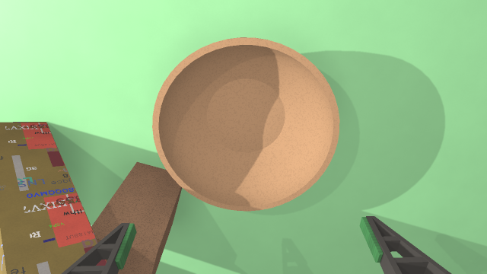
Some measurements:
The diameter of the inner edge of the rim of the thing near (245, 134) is 13.8 centimetres.
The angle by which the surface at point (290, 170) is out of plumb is 40 deg.
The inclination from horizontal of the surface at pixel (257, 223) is 0 deg.
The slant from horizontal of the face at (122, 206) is 90 deg.
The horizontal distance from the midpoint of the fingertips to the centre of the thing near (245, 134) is 0.4 centimetres.
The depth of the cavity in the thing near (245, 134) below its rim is 4.1 centimetres.
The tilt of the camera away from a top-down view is 24 deg.
